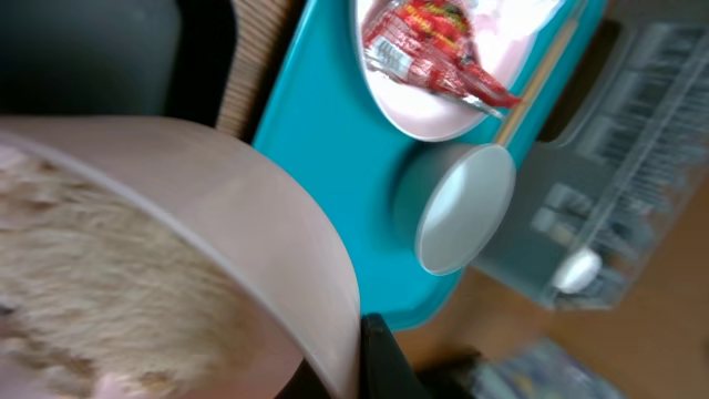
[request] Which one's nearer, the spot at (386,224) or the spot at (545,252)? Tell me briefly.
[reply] The spot at (386,224) is nearer.
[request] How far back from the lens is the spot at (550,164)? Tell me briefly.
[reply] 0.415 m, roughly.
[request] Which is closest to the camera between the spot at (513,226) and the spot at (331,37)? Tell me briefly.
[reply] The nearer one is the spot at (331,37).
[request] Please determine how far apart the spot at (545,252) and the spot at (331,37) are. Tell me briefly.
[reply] Around 0.333 m, point to point.
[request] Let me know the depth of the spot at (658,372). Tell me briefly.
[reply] I'd say 0.782 m.
